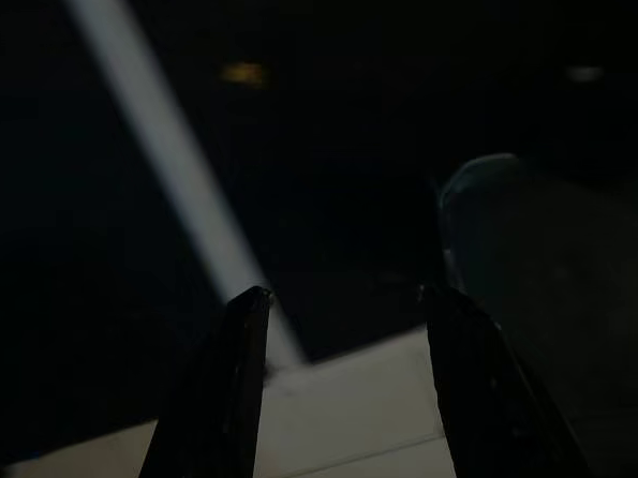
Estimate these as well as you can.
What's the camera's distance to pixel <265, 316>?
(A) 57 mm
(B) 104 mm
B
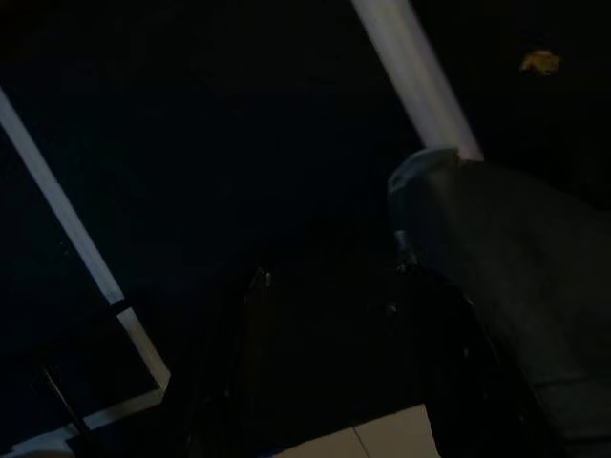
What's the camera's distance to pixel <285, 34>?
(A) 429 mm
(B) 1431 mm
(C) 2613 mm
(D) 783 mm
A
